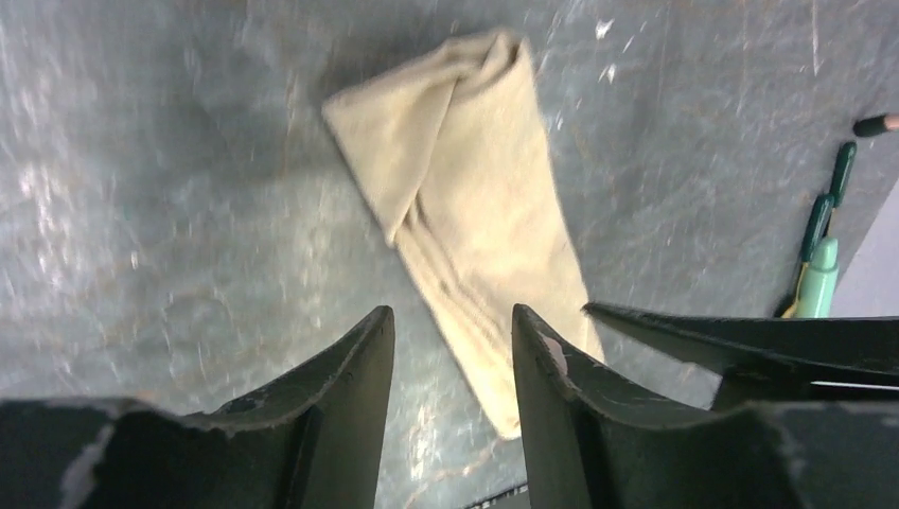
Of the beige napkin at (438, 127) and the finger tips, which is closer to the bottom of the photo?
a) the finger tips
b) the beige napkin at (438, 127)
a
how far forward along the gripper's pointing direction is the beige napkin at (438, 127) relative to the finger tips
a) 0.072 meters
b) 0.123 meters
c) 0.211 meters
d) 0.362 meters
a
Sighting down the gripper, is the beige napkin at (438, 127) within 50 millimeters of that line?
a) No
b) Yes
b
